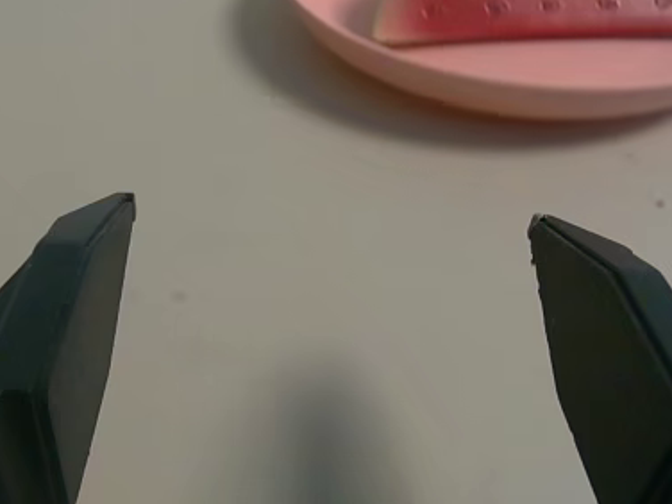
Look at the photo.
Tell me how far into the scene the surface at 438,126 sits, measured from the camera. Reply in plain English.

Depth: 235mm.

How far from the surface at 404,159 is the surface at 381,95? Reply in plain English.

Close to 35mm.

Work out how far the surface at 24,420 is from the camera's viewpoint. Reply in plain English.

Around 80mm.

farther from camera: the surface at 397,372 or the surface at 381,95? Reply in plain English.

The surface at 381,95 is the farther one.

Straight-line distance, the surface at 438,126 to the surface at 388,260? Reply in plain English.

Around 62mm, point to point.

